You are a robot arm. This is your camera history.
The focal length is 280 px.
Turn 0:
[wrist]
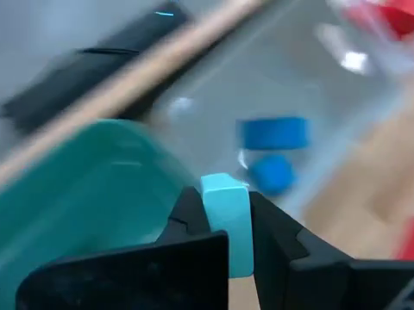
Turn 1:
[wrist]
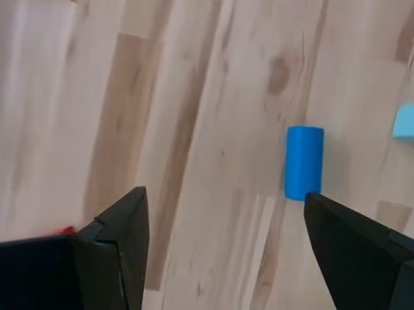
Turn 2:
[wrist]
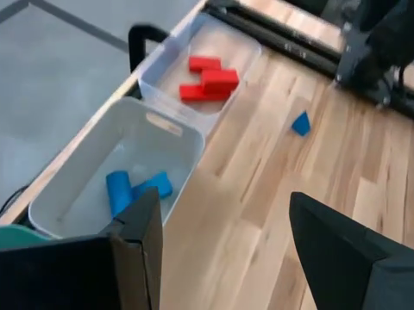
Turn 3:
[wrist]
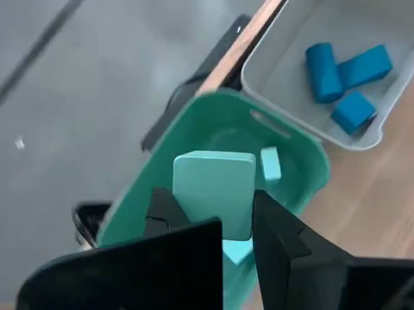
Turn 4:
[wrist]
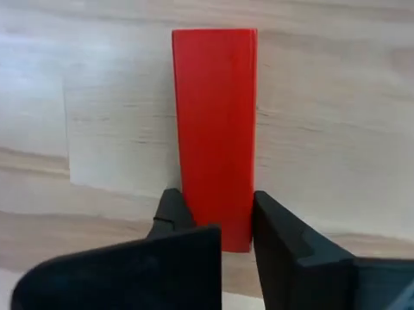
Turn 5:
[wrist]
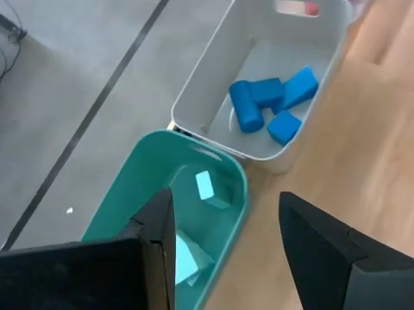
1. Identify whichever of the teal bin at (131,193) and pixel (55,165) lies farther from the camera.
pixel (55,165)
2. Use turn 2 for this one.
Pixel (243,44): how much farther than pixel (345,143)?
0.083 metres
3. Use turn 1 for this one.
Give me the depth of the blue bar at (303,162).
0.228 metres
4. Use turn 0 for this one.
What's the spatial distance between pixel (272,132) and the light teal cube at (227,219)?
0.207 metres
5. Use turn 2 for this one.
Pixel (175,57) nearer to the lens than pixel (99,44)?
yes
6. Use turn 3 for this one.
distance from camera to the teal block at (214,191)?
0.099 metres
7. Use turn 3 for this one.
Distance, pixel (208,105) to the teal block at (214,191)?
0.192 metres
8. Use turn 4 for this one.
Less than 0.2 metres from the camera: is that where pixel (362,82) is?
yes
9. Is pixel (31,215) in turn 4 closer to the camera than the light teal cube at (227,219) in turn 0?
no
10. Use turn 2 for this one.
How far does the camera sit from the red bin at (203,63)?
0.536 metres
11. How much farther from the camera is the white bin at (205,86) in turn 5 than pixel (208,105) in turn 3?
0.069 metres
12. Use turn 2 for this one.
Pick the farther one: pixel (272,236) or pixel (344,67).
pixel (344,67)
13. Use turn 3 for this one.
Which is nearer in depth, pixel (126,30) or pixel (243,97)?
pixel (243,97)
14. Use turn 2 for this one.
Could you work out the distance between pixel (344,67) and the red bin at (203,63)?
0.308 metres
